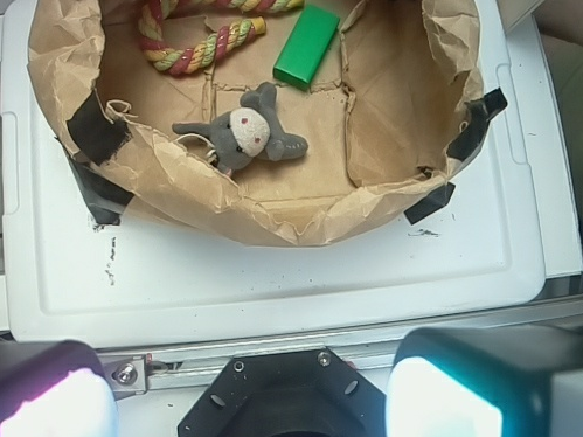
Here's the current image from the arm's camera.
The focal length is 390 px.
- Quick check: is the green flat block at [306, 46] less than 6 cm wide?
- yep
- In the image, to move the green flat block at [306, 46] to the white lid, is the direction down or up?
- down
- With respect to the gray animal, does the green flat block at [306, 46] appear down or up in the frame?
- up
